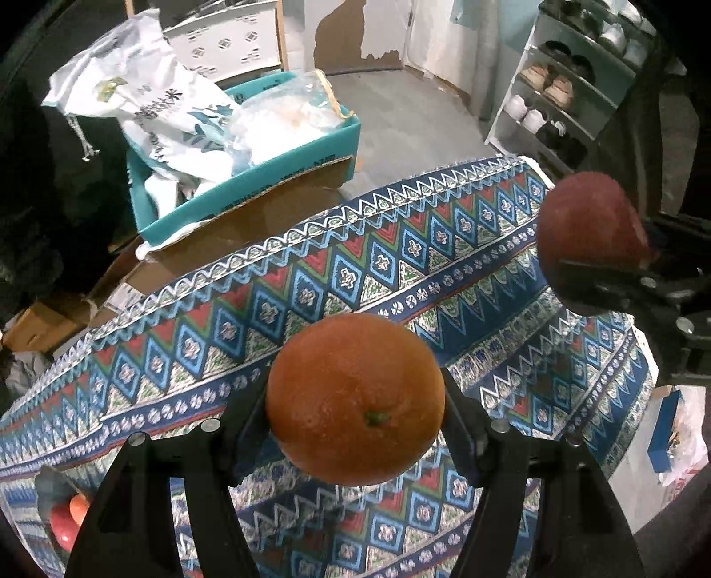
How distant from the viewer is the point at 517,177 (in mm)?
286

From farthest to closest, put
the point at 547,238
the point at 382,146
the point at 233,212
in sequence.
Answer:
the point at 382,146, the point at 233,212, the point at 547,238

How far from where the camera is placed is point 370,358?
0.261ft

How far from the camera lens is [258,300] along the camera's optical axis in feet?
0.693

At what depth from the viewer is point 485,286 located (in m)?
0.250

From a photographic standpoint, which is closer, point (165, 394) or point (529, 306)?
point (165, 394)

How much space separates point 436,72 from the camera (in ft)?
3.698

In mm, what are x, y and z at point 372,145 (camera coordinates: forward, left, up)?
(865, -66, 554)

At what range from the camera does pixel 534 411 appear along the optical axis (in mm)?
203

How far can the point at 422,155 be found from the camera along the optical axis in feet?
2.839

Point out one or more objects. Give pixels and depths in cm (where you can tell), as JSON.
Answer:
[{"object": "patterned tablecloth", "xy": [311, 285], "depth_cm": 21.9}, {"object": "shoe shelf", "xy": [569, 89]}, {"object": "teal box", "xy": [249, 187], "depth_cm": 31.8}, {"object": "blue box", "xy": [665, 431]}]

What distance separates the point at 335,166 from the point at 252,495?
42.7cm

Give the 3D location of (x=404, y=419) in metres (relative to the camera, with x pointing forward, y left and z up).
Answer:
(0.074, -0.015, -0.035)

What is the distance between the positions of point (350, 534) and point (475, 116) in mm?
1532

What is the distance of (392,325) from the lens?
9.2 centimetres

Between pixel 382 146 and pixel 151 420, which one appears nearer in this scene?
pixel 151 420

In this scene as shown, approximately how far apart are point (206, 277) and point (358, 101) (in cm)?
120.0

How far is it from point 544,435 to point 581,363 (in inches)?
3.77
